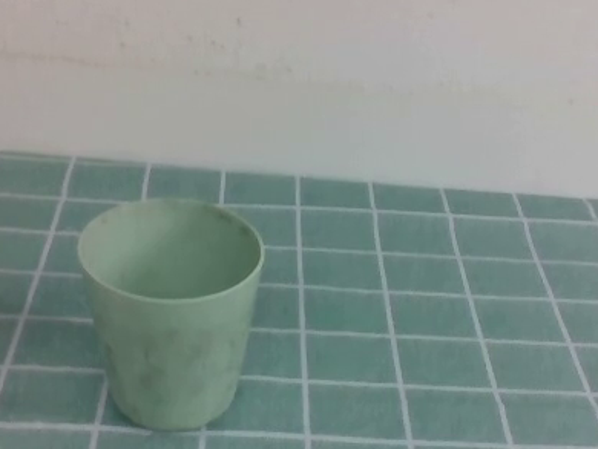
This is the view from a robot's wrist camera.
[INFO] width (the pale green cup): 6.7 centimeters
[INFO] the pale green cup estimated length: 10.7 centimeters
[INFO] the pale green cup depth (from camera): 36.7 centimeters
